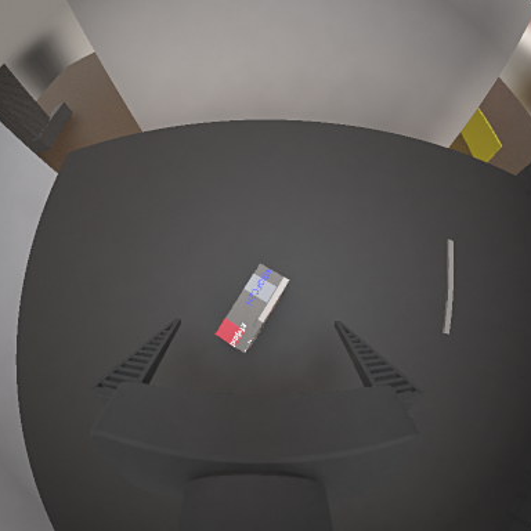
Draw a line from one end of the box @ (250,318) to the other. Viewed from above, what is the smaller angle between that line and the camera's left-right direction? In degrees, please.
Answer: 59°.
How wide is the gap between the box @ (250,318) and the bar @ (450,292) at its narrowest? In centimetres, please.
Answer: 18.4 cm.
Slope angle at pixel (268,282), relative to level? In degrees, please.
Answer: 0°.
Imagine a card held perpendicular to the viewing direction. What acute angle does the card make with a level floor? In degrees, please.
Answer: 16°.
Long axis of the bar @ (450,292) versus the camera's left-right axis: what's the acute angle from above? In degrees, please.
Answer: 75°.
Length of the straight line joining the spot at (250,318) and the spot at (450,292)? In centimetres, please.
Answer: 22.5 cm.
